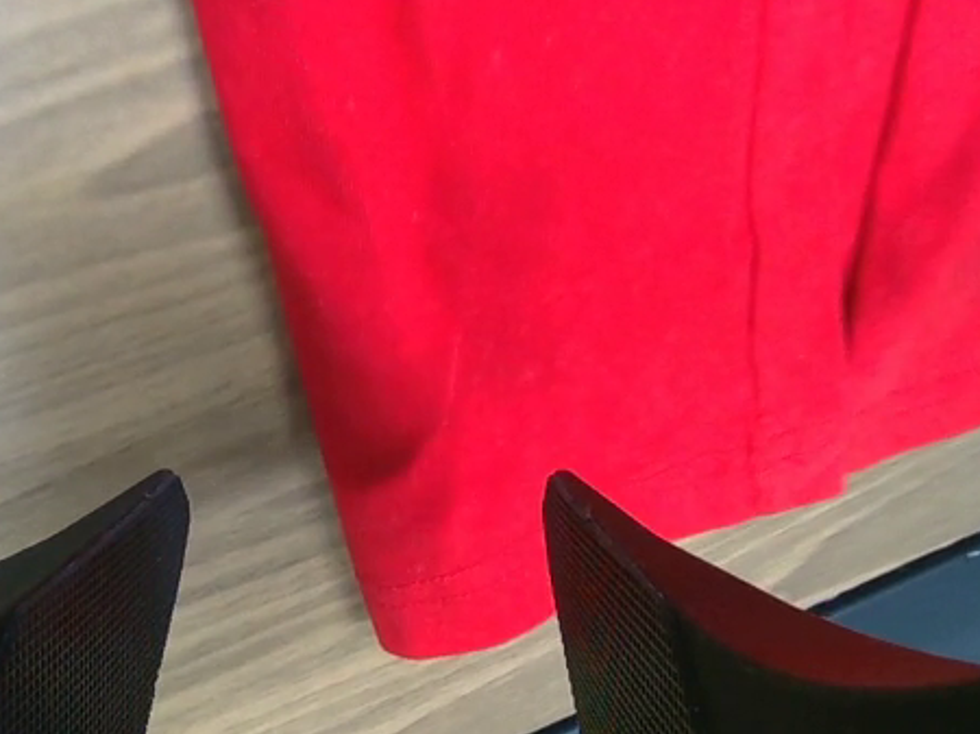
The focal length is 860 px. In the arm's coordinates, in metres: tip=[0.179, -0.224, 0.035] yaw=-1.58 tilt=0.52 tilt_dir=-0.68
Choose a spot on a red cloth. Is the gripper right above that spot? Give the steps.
Red cloth: pixel (663, 170)
Going straight down, the gripper lands at: (334, 445)
Offset right in the picture ≈ 0.067 m
Offset up in the picture ≈ 0.047 m
Picture right, in the arm's axes = (cos(yaw), sin(yaw)) = (cos(-1.58), sin(-1.58)) = (-0.009, -1.000)
Picture up, in the arm's axes = (-sin(yaw), cos(yaw)) = (1.000, -0.009)
Move = offset right × picture right + offset up × picture up = 0.067 × (-0.009, -1.000) + 0.047 × (1.000, -0.009) = (0.046, -0.067) m
New position = tip + move = (0.179, -0.224) + (0.046, -0.067) = (0.225, -0.291) m
Distance to move = √(0.046² + (-0.067)²) = 0.081 m
Lined up (within 0.02 m)? 0.081 ≥ 0.02, so no
